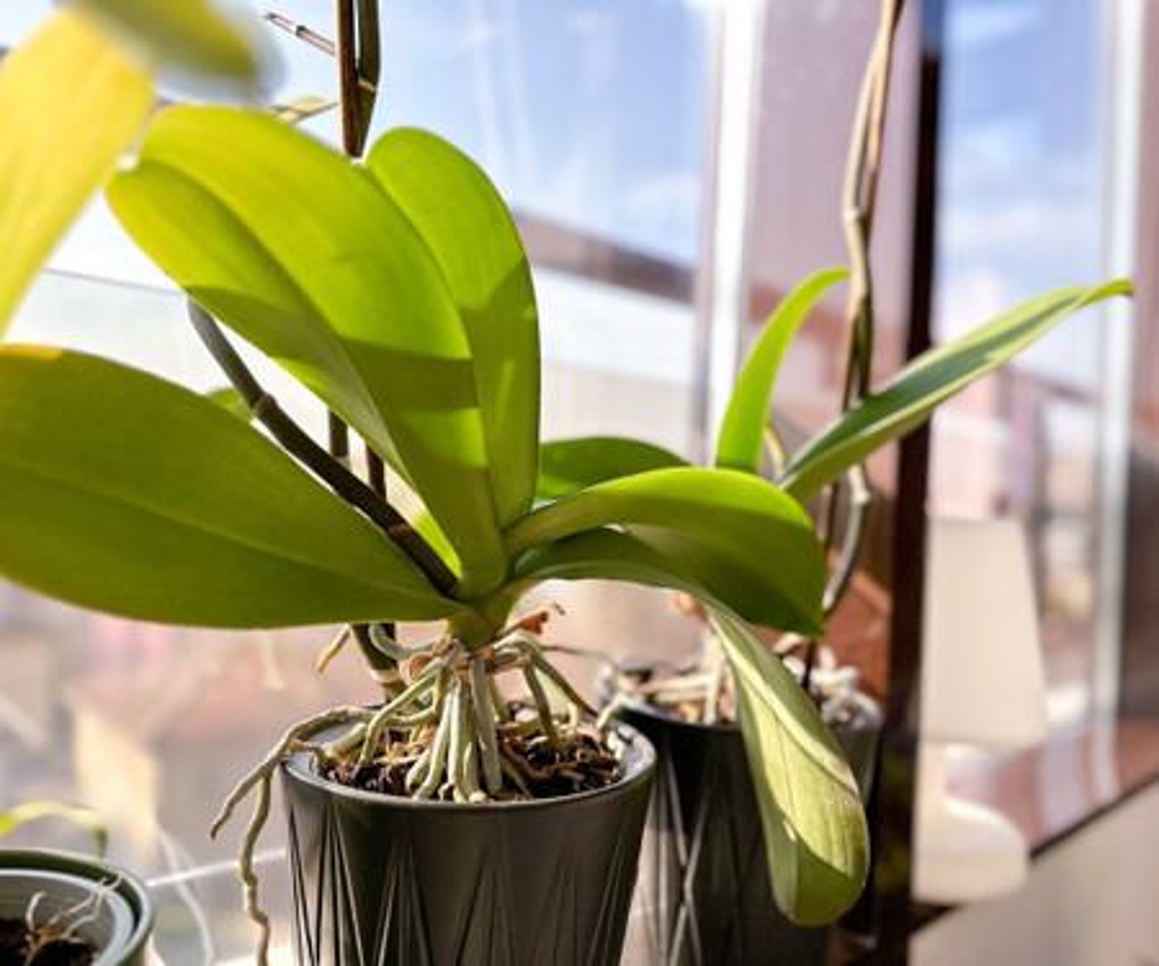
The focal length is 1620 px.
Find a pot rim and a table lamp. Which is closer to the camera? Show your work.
Pot rim: at (629, 779), depth ≈ 57.1 cm
Table lamp: at (974, 704), depth ≈ 96.6 cm
Compare the depths: 57.1 < 96.6
Closer: pot rim
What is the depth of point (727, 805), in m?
0.705
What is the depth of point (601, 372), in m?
0.983
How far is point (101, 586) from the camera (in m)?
0.482
